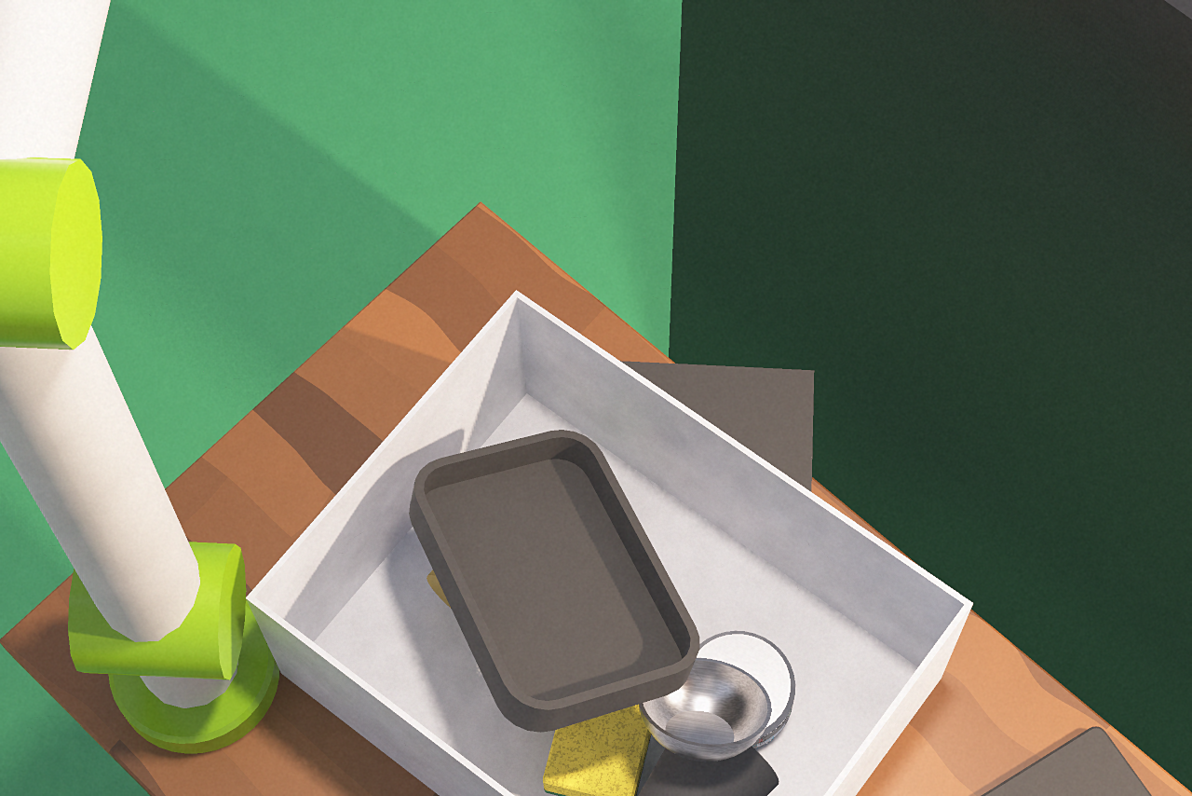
**Distance of point [636, 778] from the lens?**
1.59 m

**Depth of the tray at [552, 580] from the viewer?**
1.56 m

**Which of point [800, 442] and point [614, 299] is at the greater distance from the camera?**
Point [614, 299]

**Which is further off, point [332, 207] or point [1140, 128]?**
Point [332, 207]

**Please report the distance between the lens and point [597, 428].**
1.71 m

